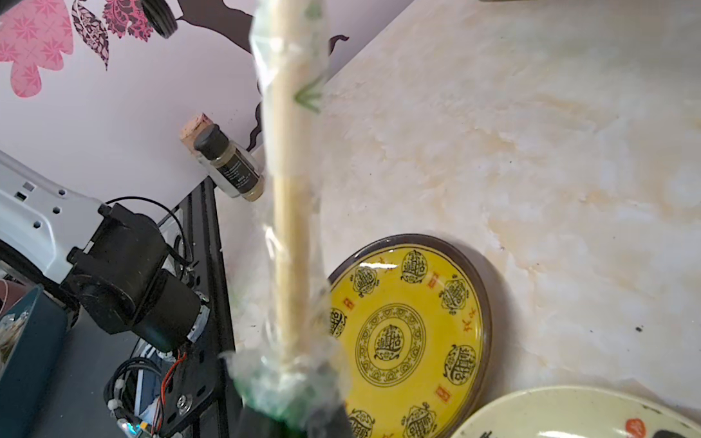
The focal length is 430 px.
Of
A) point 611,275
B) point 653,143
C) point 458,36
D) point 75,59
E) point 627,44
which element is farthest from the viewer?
point 75,59

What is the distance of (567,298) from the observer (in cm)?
27.8

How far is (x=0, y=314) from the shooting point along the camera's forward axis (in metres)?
0.70

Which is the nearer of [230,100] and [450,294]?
[450,294]

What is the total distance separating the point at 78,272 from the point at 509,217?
0.35 meters

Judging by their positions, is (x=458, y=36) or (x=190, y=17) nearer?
(x=458, y=36)

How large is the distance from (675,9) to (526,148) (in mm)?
150

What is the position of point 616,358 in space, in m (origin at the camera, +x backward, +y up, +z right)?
(-0.249, -0.061, 0.129)

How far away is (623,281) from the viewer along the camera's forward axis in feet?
0.87

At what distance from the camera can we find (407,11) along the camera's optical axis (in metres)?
0.65

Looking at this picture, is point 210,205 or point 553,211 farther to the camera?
point 210,205

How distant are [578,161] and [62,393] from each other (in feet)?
2.13

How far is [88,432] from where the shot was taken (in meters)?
0.48

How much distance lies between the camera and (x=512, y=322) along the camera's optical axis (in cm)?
28.8

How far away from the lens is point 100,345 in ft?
1.93

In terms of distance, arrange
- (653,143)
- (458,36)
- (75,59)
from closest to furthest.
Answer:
(653,143) → (458,36) → (75,59)

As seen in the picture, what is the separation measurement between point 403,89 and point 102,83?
1.505 ft

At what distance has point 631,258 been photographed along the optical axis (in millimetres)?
271

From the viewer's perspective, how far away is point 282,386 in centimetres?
7.2

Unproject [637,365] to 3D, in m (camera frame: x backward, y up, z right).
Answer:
(-0.243, -0.062, 0.135)

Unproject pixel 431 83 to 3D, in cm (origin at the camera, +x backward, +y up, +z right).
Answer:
(-49.3, 14.7, 9.0)

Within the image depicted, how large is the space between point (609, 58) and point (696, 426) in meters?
0.26

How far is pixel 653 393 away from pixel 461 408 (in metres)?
0.09
